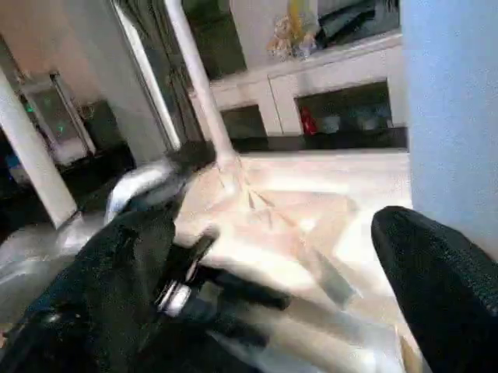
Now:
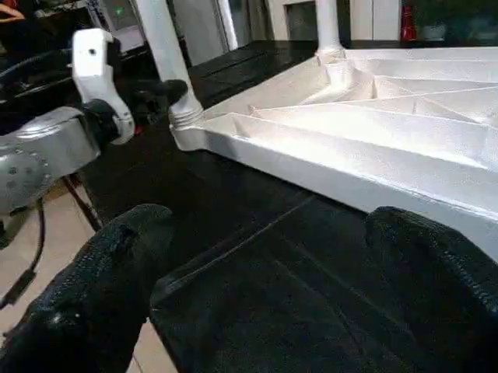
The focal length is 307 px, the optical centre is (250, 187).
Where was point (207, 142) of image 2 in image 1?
hidden
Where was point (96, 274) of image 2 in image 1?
on the gripper
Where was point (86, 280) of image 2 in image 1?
on the gripper
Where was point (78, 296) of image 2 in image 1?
on the gripper
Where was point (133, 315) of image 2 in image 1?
on the gripper
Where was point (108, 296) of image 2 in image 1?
on the gripper
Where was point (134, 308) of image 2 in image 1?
on the gripper
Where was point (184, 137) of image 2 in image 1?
hidden
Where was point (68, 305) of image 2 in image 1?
on the gripper
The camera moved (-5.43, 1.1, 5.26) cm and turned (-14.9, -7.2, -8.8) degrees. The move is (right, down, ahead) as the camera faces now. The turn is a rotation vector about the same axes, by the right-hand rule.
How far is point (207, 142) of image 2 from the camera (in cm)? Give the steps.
Same point in image 1: hidden, so can't triangulate
Depth ≈ 42.6 cm
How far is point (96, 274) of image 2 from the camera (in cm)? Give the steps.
Same point in image 1: it moves with the camera, so can't triangulate
Depth ≈ 6.5 cm
